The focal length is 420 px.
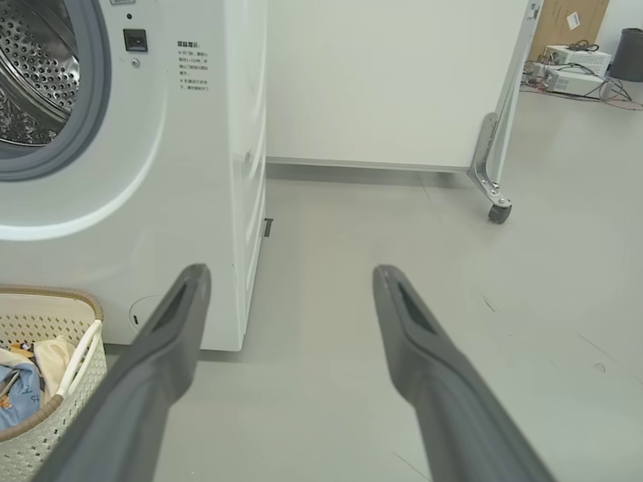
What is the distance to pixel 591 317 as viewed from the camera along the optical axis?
0.817 m

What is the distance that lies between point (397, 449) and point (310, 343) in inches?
8.44

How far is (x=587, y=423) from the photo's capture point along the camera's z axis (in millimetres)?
615

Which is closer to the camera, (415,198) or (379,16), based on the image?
(379,16)

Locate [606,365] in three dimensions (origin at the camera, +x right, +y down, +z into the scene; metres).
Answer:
(0.475, 0.208, 0.719)

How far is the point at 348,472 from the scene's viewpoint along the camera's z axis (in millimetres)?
512

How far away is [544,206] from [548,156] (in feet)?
1.403

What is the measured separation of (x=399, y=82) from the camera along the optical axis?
1054 millimetres

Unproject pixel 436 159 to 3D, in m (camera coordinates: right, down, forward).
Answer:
(0.305, -0.219, 1.170)

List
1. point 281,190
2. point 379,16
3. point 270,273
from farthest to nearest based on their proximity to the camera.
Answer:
point 281,190, point 379,16, point 270,273

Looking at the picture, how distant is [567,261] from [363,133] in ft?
1.857

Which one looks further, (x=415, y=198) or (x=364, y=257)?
(x=415, y=198)

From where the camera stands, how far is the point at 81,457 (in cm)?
5.5

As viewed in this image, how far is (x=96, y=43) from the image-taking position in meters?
0.395

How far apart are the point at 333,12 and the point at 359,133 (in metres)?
0.288

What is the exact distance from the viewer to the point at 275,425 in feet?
1.822

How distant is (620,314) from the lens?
834 millimetres

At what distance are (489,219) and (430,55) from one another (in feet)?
1.387

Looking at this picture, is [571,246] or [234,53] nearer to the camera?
[234,53]

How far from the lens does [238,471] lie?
0.494 m

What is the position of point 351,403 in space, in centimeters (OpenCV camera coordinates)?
(4.4, 23.9, 60.0)

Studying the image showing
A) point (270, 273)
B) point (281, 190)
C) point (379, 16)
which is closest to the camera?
point (270, 273)

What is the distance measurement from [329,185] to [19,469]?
0.970 meters
